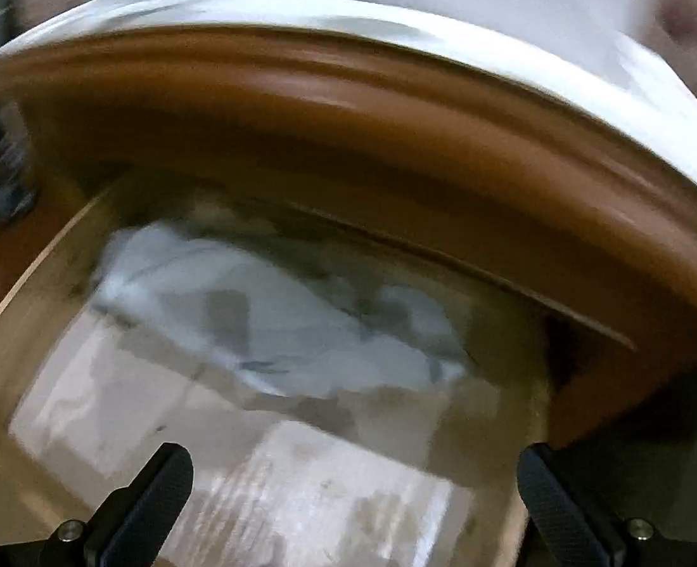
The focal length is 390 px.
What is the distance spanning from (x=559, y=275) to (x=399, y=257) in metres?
0.21

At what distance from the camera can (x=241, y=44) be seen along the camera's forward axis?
0.09m

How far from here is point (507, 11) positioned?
0.356ft

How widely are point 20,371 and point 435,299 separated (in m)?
0.35

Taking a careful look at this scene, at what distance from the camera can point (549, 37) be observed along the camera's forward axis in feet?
0.36

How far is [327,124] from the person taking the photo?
0.09 metres

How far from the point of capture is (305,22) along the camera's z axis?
90 millimetres

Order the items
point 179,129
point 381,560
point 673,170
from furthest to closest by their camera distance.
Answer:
point 381,560, point 179,129, point 673,170

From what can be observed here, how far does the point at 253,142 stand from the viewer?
145 millimetres

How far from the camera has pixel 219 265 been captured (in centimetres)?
23.2

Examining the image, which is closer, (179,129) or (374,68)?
(374,68)

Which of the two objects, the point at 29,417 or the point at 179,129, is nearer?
the point at 179,129

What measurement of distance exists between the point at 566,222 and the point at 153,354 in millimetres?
280

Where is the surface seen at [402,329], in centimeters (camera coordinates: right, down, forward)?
(4.2, 3.5, 29.7)

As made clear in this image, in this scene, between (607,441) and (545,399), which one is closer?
(545,399)

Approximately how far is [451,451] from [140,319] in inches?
8.56

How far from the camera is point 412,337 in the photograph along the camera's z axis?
293 millimetres

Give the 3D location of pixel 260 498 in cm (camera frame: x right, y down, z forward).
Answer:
(-5.6, 13.2, 21.2)

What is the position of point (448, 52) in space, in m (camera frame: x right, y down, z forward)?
(0.024, -0.057, 0.082)

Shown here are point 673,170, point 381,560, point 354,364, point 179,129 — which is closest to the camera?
point 673,170

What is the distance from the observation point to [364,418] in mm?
251

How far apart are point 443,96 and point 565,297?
0.327 ft

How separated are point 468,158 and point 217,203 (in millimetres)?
318
